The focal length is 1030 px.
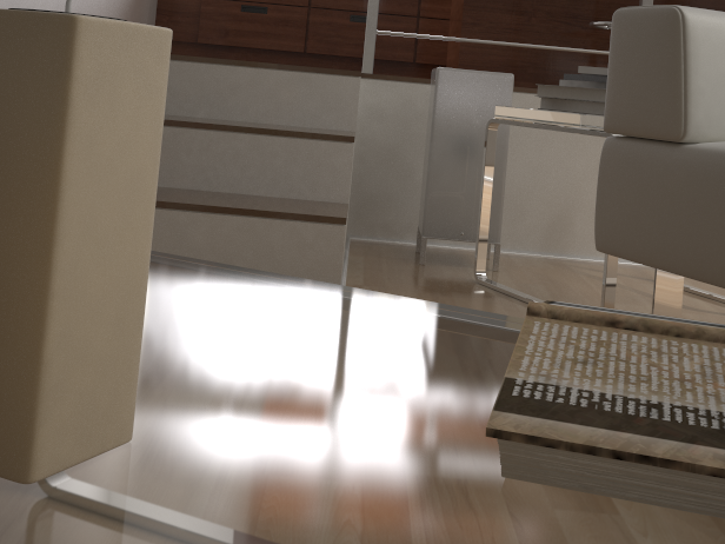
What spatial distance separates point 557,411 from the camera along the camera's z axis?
455 millimetres

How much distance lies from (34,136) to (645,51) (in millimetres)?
1282

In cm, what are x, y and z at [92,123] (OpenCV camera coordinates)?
(-11, -6, 41)

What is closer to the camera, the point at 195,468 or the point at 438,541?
the point at 438,541

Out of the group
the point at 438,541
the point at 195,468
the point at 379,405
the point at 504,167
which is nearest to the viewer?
the point at 438,541

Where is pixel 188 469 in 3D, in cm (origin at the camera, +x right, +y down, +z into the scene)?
(-7, 8, 46)

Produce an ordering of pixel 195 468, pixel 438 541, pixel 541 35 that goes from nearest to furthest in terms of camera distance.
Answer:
pixel 438 541
pixel 195 468
pixel 541 35

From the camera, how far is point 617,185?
160 centimetres

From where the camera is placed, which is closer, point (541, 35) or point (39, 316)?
point (39, 316)

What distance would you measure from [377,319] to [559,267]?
199 centimetres

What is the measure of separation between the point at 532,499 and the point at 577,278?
7.03ft

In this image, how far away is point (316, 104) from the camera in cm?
254

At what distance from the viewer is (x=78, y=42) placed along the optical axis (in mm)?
395

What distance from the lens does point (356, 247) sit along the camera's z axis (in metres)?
2.71

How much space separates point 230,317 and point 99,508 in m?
0.32

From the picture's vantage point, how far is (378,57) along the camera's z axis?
567 cm

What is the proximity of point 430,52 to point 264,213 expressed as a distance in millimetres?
3787

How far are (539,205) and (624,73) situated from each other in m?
1.27

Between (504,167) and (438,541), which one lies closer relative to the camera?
(438,541)

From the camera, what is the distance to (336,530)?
1.35 feet

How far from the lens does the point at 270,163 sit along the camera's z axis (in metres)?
2.32

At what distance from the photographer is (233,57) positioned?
18.7 feet

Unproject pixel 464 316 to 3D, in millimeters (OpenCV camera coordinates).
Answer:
(76, 31, 799)
